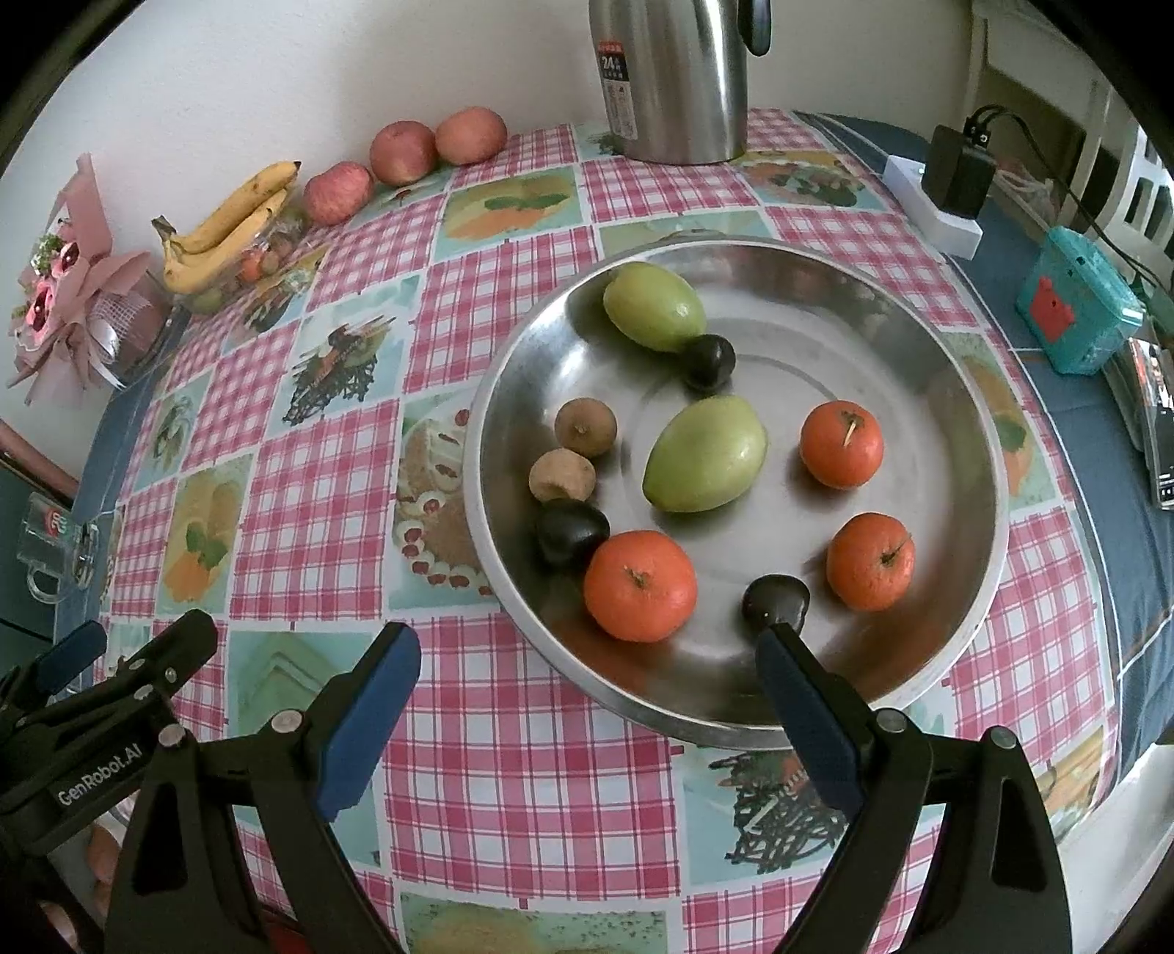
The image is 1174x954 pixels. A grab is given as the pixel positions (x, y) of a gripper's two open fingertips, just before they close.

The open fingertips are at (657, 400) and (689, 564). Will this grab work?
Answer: No

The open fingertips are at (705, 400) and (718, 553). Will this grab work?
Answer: Yes

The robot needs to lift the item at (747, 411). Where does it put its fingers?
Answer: [[660, 416], [743, 536]]

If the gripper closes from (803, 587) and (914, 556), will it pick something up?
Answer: Yes

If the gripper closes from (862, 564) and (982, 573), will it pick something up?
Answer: No

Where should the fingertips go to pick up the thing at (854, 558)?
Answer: [[791, 636], [917, 509]]

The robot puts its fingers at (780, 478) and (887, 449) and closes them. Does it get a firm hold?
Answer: Yes

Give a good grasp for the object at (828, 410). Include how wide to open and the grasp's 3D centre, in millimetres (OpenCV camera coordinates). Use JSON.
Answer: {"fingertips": [[779, 418], [887, 497]], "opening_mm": 59, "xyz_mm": [107, -21, 172]}

